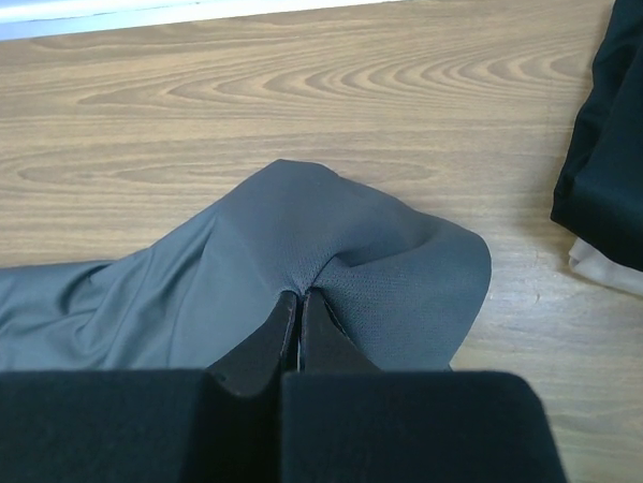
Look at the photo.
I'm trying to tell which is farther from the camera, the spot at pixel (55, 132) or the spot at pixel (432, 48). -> the spot at pixel (55, 132)
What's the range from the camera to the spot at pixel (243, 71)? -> 14.0 inches
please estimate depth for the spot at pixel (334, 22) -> 13.3 inches
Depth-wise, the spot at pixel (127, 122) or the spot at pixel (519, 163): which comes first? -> the spot at pixel (519, 163)
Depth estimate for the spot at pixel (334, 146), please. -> 12.9 inches
